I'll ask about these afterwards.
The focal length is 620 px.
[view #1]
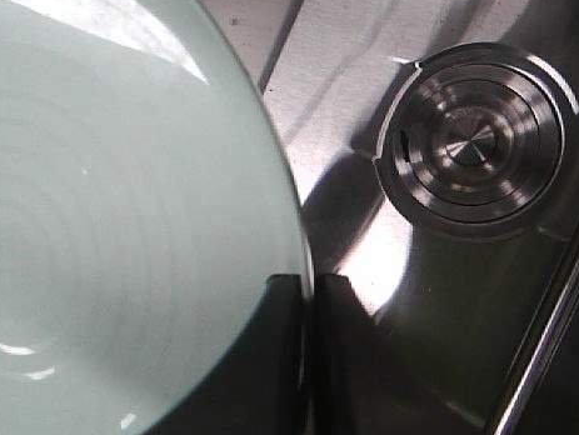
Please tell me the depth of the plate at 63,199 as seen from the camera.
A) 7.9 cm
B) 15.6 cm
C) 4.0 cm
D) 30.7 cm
B)
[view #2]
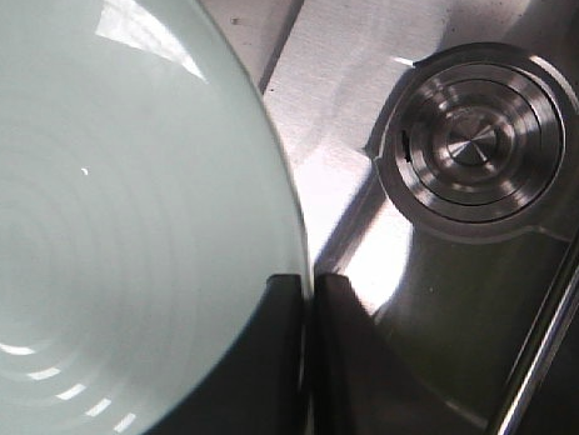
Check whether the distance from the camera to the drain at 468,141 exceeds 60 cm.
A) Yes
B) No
B)
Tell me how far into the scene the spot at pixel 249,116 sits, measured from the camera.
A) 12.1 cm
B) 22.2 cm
A)
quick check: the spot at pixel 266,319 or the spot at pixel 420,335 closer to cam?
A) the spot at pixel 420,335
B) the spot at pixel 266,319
B)
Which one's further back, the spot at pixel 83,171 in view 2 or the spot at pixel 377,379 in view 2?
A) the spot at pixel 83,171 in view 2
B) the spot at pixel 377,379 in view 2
A)
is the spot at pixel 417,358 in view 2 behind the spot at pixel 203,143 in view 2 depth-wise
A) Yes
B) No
A)
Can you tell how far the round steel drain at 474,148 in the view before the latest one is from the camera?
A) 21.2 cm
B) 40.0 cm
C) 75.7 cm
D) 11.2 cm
B)
